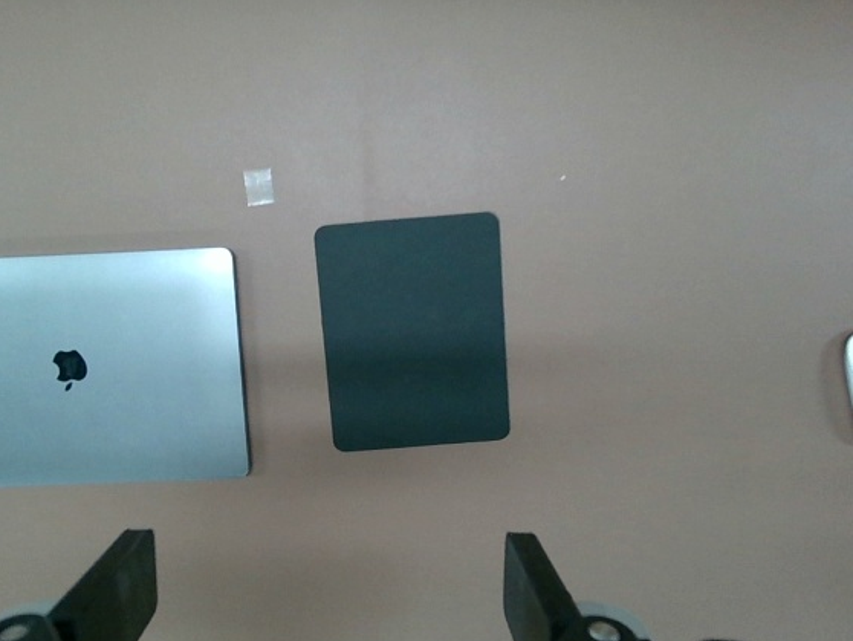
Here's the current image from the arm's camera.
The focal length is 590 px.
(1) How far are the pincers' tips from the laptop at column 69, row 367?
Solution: roughly 448 mm
